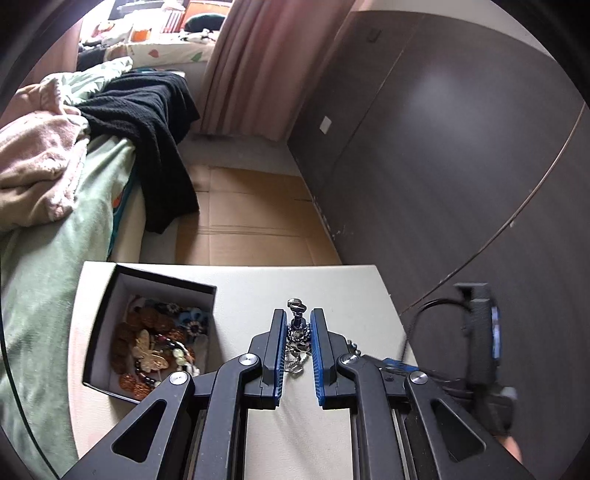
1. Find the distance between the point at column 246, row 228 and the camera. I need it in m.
0.928
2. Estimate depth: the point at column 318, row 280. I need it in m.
0.311
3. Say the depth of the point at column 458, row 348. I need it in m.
0.487
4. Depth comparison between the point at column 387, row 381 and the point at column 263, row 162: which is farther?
point at column 263, row 162
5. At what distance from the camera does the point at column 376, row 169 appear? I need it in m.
0.802
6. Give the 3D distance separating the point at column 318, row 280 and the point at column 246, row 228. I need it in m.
0.678
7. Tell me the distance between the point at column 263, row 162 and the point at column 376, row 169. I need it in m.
0.754
